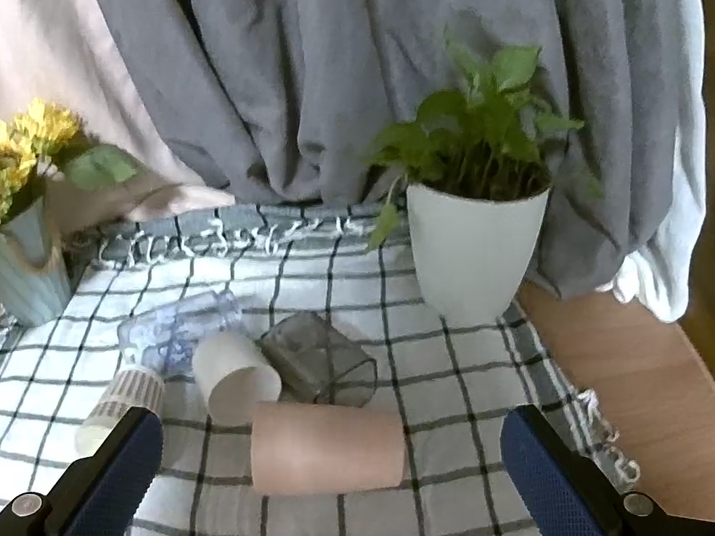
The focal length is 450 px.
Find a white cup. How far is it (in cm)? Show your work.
Position in the image: (234, 372)
Opposite edges: (203, 397), (262, 354)
Size in pixels = √((262 − 203)² + (397 − 354)²) = 73 px
True size ≈ 6.1 cm
Distance from the camera = focal length × true size ÷ size in pixels = 450 × 6.1 ÷ 73 = 37.6 cm
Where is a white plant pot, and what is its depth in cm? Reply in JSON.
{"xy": [471, 248], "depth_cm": 38.6}
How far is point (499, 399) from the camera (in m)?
0.38
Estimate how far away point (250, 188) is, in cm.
58.0
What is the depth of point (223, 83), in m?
0.48
